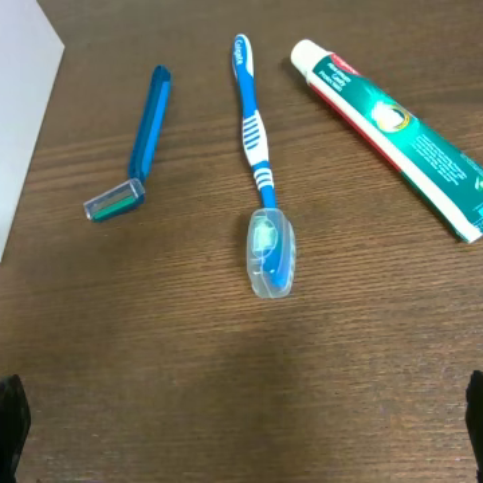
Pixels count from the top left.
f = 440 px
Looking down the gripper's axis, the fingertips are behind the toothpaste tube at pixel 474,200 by 4.3 in.
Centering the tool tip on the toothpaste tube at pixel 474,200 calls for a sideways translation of 4.1 in to the right.
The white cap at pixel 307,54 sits 8.2 in from the gripper's fingertips.
